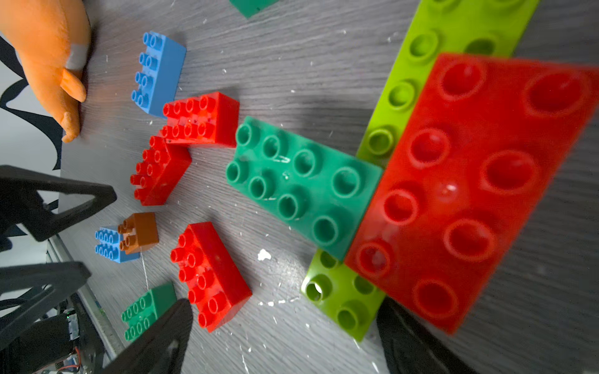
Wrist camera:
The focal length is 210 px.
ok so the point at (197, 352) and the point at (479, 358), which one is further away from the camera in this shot Farther: the point at (197, 352)
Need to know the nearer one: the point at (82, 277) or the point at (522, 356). The point at (522, 356) is nearer.
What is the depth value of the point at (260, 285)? 14.1 cm, roughly.
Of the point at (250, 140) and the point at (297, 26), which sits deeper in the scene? The point at (297, 26) is further.
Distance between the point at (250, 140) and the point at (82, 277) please The distance is about 14.4 cm.
